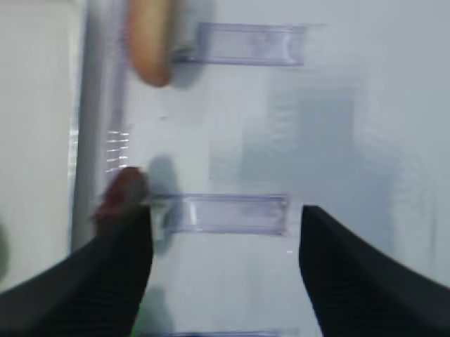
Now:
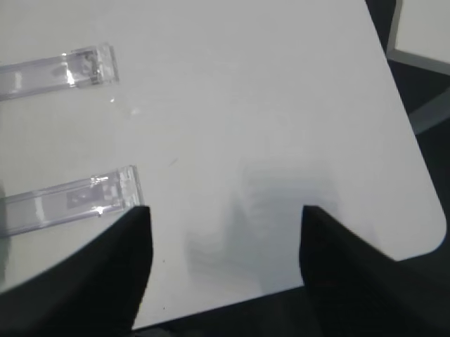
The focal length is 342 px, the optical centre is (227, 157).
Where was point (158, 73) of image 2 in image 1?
hidden
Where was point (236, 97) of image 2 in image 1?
hidden
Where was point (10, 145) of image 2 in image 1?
[192, 285]
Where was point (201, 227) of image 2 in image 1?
out of view
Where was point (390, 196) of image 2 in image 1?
out of view
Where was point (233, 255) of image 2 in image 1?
out of view
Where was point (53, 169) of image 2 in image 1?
[229, 317]
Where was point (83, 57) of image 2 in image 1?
[275, 204]
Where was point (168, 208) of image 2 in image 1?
out of view
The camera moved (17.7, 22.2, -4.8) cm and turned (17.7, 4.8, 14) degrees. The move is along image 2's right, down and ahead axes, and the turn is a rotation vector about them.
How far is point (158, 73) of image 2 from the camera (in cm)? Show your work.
Match in image 1: hidden, so can't triangulate
Estimated depth ≈ 33.6 cm
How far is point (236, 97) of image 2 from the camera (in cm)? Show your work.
Match in image 1: hidden, so can't triangulate
Estimated depth ≈ 33.6 cm
